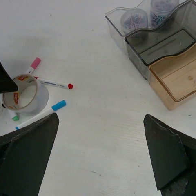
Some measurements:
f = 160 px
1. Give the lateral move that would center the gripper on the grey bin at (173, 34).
right 6.2 inches
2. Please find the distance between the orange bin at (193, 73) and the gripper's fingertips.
roughly 10.5 inches
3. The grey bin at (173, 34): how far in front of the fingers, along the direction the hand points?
roughly 10.7 inches
